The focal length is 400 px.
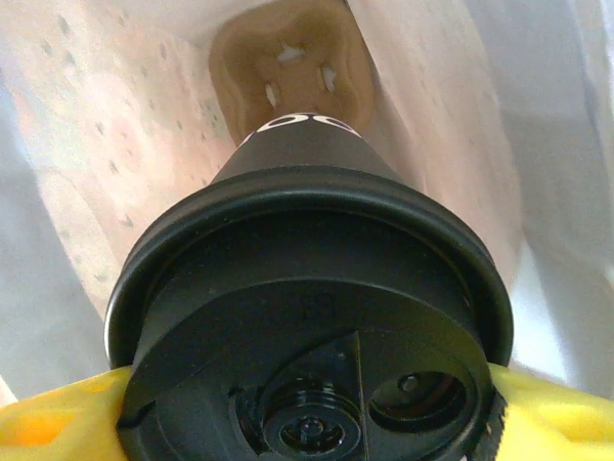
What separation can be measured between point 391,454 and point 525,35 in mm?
320

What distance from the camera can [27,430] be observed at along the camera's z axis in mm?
69

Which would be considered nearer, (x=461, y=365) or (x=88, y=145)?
(x=461, y=365)

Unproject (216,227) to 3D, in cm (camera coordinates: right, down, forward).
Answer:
(-1.7, 0.0, 7.6)

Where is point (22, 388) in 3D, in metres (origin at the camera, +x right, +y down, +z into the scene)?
(-0.279, 0.155, 0.383)

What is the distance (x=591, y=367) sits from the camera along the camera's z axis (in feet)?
1.170

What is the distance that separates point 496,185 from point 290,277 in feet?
1.013

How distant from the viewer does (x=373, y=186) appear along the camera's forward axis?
0.240 ft

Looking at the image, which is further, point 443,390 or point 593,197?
point 593,197

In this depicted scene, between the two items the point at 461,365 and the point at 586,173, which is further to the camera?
the point at 586,173

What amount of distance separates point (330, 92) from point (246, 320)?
27.2cm

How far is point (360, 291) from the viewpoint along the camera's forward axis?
64mm

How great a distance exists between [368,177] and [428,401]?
0.047 m

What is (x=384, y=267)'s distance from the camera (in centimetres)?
6.8

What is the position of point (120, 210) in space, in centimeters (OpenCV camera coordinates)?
(-17.1, -1.8, 36.4)

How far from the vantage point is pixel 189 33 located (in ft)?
1.050

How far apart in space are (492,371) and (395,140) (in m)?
0.264

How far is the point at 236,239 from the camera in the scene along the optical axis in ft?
0.242

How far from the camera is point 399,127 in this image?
0.323 m

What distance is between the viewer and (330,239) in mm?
71

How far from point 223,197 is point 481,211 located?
11.98 inches
